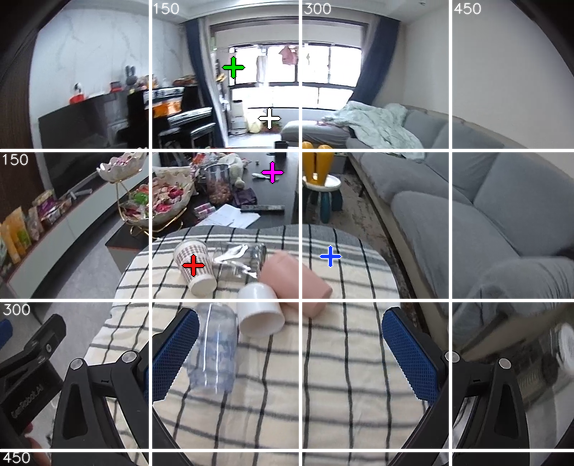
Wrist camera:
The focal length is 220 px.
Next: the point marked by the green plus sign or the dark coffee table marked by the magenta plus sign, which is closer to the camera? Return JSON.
{"value": "dark coffee table marked by the magenta plus sign"}

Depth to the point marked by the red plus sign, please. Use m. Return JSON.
{"value_m": 0.363}

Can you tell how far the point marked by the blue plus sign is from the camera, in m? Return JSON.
{"value_m": 0.469}

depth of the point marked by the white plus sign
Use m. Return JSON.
{"value_m": 4.148}

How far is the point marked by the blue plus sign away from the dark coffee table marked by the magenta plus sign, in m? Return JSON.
{"value_m": 0.795}

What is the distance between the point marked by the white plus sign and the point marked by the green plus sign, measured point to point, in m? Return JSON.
{"value_m": 1.438}

